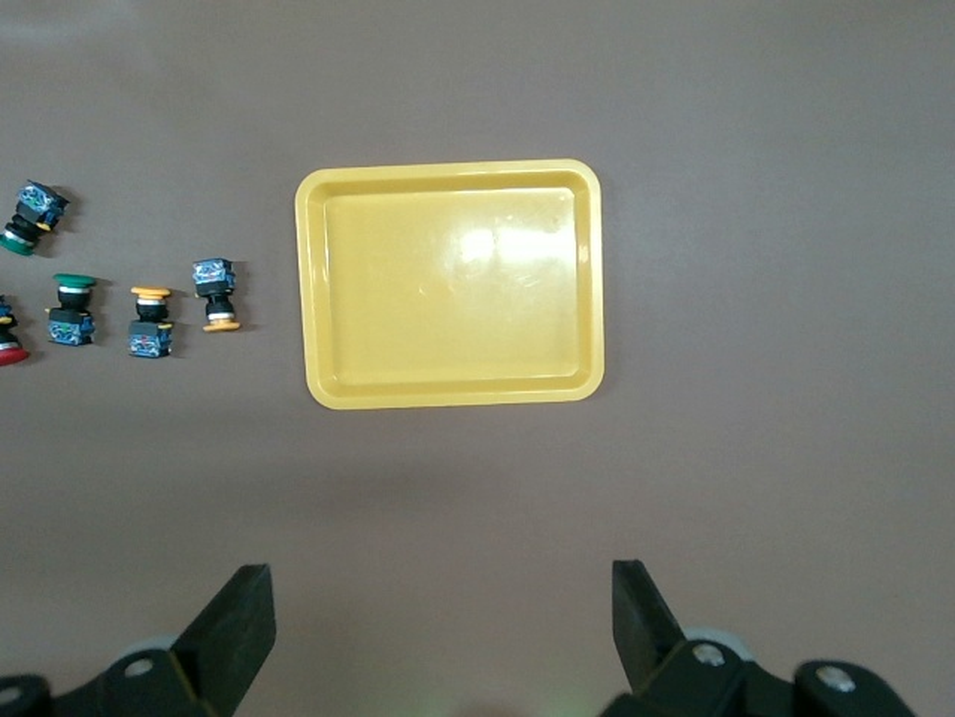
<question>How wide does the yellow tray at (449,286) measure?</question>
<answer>334 mm</answer>
